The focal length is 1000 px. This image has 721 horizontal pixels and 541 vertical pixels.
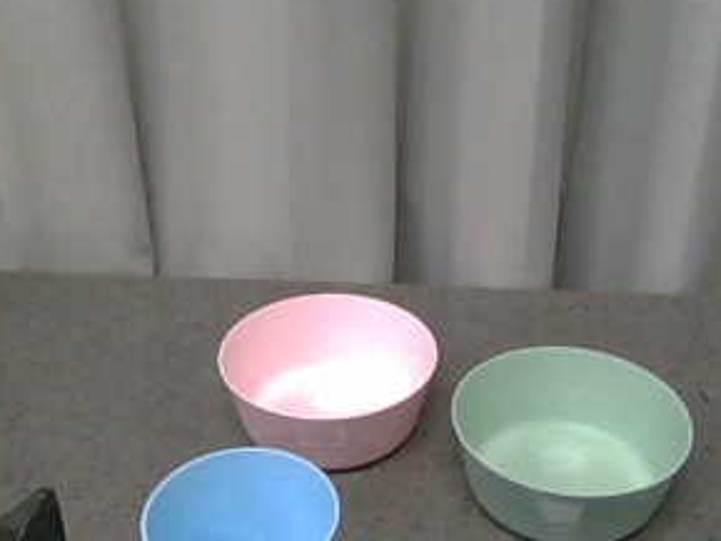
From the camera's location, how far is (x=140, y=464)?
53.3 centimetres

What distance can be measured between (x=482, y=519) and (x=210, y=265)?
0.313 metres

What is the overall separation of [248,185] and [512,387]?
0.243m

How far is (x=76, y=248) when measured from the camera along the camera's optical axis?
2.330 ft

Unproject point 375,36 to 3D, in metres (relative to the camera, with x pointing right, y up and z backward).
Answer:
(0.009, 0.146, -0.623)

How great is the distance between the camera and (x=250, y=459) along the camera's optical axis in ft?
1.366

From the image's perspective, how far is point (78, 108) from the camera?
644 mm

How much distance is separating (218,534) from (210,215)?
1.046ft

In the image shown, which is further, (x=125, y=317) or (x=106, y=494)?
(x=125, y=317)

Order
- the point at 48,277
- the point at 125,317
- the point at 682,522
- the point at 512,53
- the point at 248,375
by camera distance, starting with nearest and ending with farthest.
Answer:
the point at 682,522 < the point at 248,375 < the point at 512,53 < the point at 125,317 < the point at 48,277

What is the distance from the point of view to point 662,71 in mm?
644

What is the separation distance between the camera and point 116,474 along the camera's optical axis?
52.6 cm

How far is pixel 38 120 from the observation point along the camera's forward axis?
25.50 inches

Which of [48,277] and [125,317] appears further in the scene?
[48,277]

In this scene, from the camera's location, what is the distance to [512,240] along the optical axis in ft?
2.253

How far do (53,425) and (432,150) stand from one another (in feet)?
0.998

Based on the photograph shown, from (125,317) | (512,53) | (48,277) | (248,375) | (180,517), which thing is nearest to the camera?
(180,517)

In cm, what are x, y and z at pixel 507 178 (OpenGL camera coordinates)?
(9.8, 6.1, -66.5)

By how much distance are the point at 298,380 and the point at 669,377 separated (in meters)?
0.225

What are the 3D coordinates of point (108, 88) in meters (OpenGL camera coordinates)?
(-0.162, 0.117, -0.642)

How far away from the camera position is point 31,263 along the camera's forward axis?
718 millimetres

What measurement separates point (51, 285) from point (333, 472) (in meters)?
0.284

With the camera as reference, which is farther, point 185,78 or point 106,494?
point 185,78
